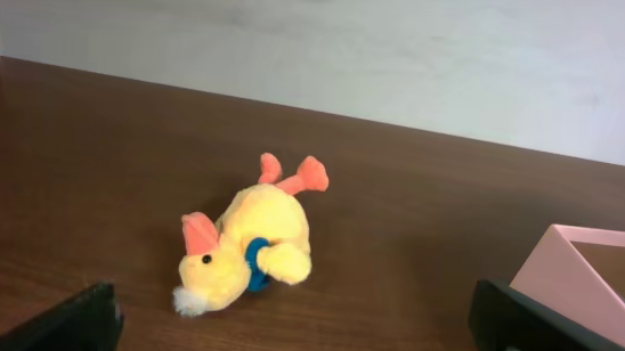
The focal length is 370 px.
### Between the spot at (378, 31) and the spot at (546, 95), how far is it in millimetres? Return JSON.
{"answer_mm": 284}

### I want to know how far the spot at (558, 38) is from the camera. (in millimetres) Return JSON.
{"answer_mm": 538}

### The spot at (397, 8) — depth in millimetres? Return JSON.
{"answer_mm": 528}

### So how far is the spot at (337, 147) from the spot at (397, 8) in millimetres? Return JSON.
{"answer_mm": 219}

